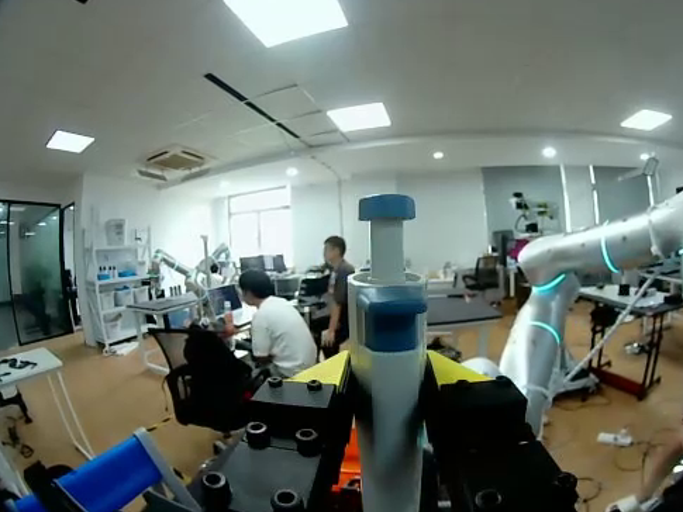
- pixel (155,148) depth (from camera): 3.11 m.
- viewer distance to pixel (327,200): 5.48 m.
- pixel (449,120) ↔ pixel (349,9) distance: 2.15 m.
